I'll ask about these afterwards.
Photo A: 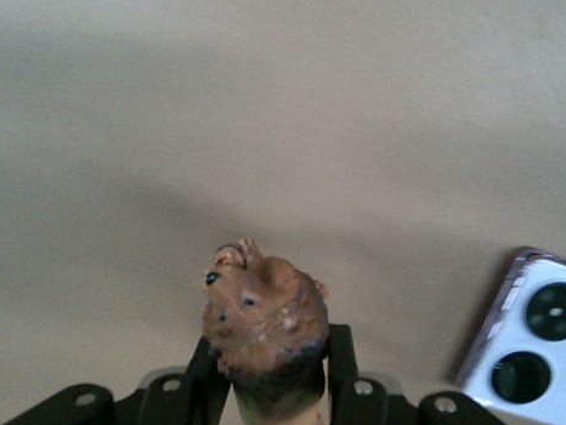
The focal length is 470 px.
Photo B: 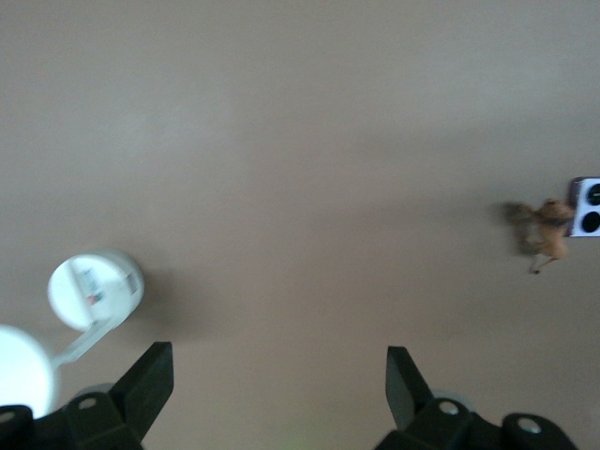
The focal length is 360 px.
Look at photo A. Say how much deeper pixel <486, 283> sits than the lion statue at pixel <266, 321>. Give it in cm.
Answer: Around 10.1 cm
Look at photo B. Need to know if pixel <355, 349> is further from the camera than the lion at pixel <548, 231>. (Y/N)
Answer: Y
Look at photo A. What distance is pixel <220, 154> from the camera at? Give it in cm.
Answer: Around 22.7 cm
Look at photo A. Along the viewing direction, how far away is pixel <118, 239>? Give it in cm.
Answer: Around 24.6 cm
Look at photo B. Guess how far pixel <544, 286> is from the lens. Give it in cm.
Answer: Around 54.9 cm
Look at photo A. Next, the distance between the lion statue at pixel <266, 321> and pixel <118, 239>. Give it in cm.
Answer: Around 14.1 cm
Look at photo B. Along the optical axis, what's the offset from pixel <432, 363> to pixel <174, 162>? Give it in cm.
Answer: Around -7.9 cm
